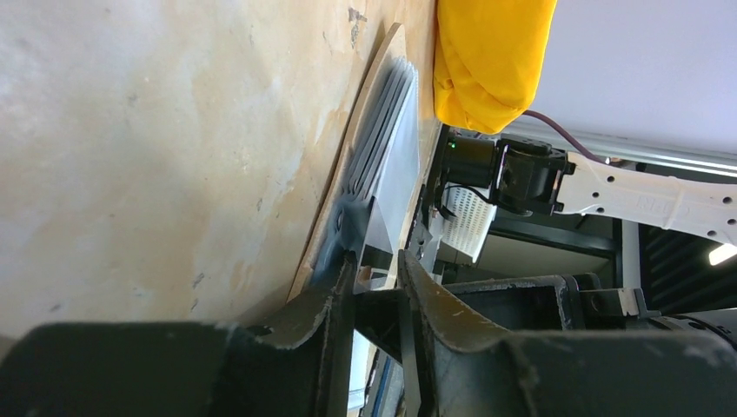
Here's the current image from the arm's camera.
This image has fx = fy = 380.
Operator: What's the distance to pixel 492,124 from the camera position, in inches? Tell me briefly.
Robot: Along the camera's viewing axis, pixel 492,124 is 12.4 inches out.
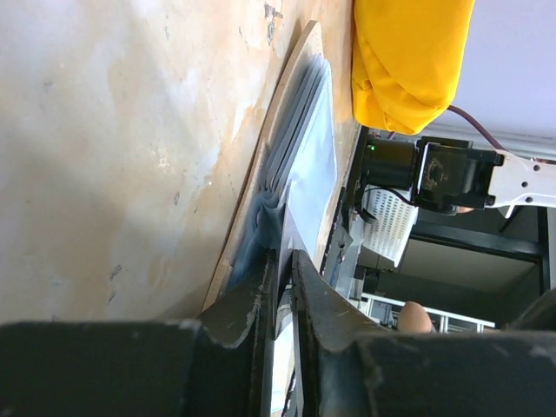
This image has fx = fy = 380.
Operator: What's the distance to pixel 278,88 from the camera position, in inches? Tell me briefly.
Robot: Along the camera's viewing axis, pixel 278,88 is 5.3 inches out.
